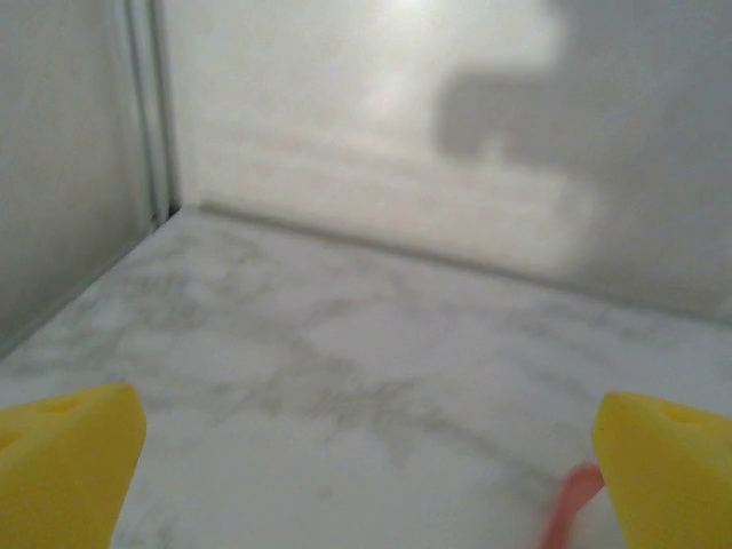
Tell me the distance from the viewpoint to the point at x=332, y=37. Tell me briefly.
From the lens, the point at x=332, y=37 is about 0.417 m away.
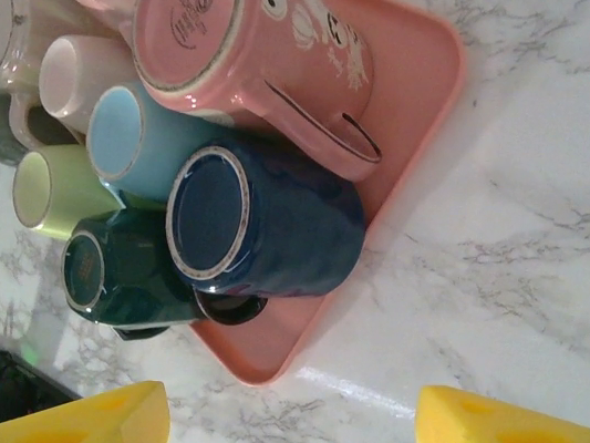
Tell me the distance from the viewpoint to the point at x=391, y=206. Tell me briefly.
From the lens, the point at x=391, y=206 is about 0.266 m away.
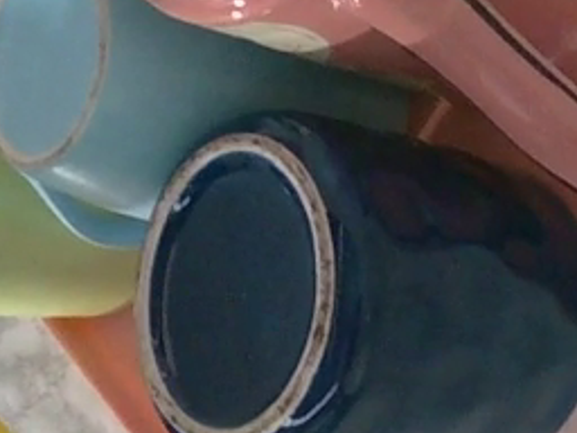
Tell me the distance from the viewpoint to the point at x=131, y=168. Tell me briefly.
From the lens, the point at x=131, y=168 is about 0.224 m away.
